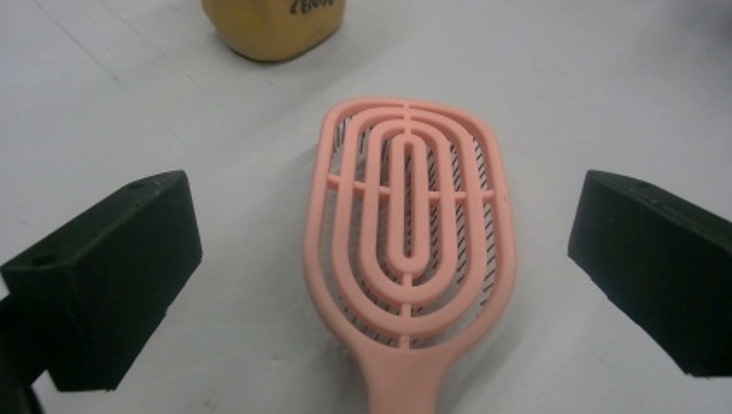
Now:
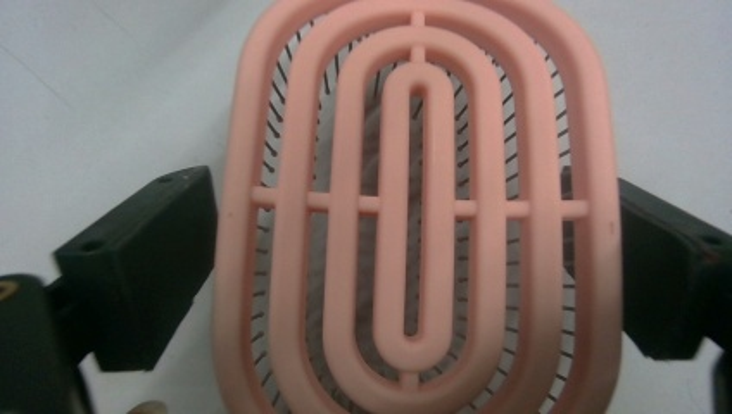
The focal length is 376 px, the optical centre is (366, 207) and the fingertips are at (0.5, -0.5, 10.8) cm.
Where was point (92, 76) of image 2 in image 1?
[210, 137]
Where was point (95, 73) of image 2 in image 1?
[212, 136]
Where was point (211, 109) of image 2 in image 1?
[282, 161]
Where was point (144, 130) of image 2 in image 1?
[238, 168]
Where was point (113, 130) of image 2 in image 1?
[219, 167]
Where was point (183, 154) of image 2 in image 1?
[263, 184]
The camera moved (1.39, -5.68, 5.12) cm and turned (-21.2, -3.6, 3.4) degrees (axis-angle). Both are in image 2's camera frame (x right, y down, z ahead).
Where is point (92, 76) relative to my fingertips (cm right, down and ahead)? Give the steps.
Match in image 1: (210, 137)
Lens distortion: small
With the camera's turn undone = (210, 137) rotated by (21.2, 3.6, -3.4) degrees = (208, -11)
Disparity in x = 208 - 92 = 116 px
Pixels from centre = 208 - 366 = -158 px
Depth = (focal length · move right - pixels from centre · move ahead) / disparity = (376 · 1.39 - (-158) · 5.12) / 116 = (522.64 - (-808.96)) / 116 = 1331.6 / 116 = 11.5 cm
Right of the camera ≈ -8.5 cm
Down from the camera ≈ -4.1 cm
Offset = (right, down, depth) - fingertips = (-8.5, -4.1, 11.5) - (0.5, -0.5, 10.8) = (-9.0, -3.6, 0.7) cm
Between the fingers? no
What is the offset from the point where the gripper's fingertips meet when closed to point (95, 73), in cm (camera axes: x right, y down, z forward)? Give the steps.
Match in image 1: (212, 136)
Lens distortion: small
With the camera's turn undone = (212, 136) rotated by (21.2, 3.6, -3.4) degrees = (210, -12)
Disparity in x = 210 - 95 = 115 px
Pixels from centre = 210 - 366 = -156 px
Depth = (focal length · move right - pixels from centre · move ahead) / disparity = (376 · 1.39 - (-156) · 5.12) / 115 = (522.64 - (-798.72)) / 115 = 1321.36 / 115 = 11.5 cm
Right of the camera ≈ -8.4 cm
Down from the camera ≈ -4.2 cm
Offset = (right, down, depth) - fingertips = (-8.4, -4.2, 11.5) - (0.5, -0.5, 10.8) = (-8.9, -3.7, 0.7) cm
Between the fingers? no
